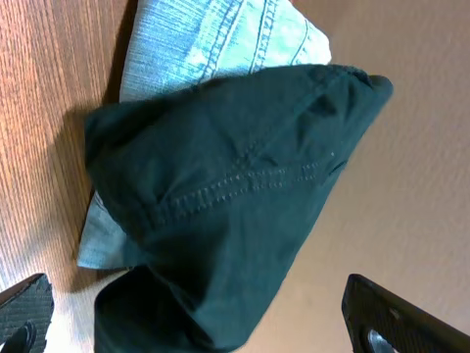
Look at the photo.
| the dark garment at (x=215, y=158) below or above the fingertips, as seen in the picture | Above. |
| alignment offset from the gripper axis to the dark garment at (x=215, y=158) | Right: 0.009 meters and up: 0.007 meters. |
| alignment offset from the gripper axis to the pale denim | Right: 0.001 meters and up: 0.063 meters. |
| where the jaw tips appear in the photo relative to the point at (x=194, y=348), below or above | Above. |
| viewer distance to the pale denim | 0.187 meters. |
